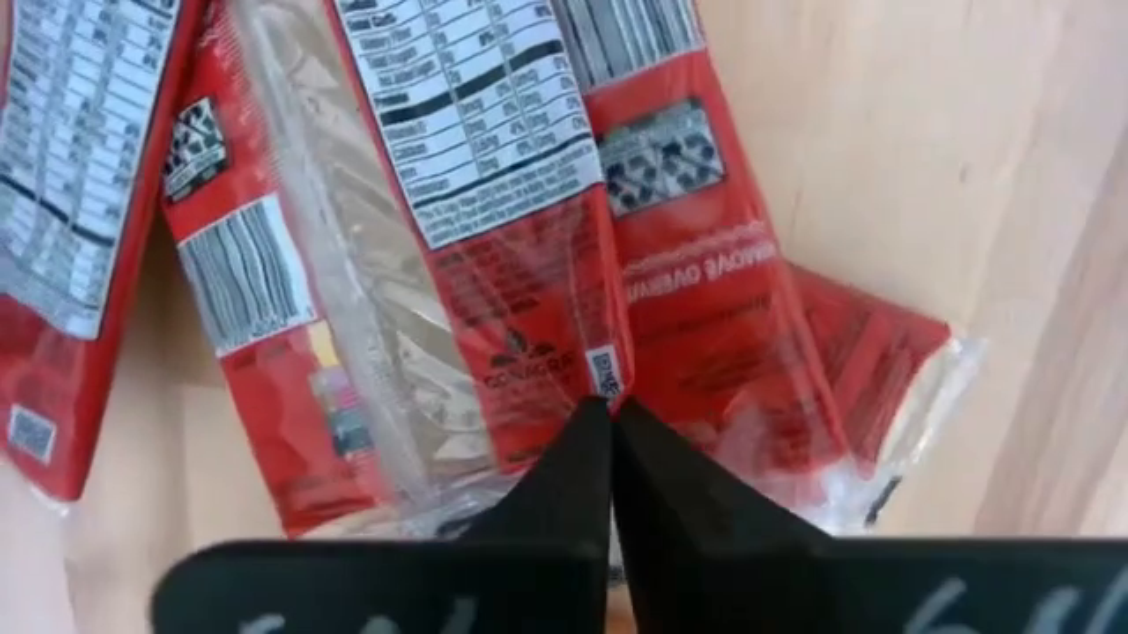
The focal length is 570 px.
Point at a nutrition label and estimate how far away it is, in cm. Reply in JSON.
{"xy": [467, 80], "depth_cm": 11.1}
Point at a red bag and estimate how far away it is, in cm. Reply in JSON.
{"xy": [92, 103], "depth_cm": 11.9}
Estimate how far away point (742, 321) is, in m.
0.122
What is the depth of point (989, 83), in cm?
13.8
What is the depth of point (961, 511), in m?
0.168
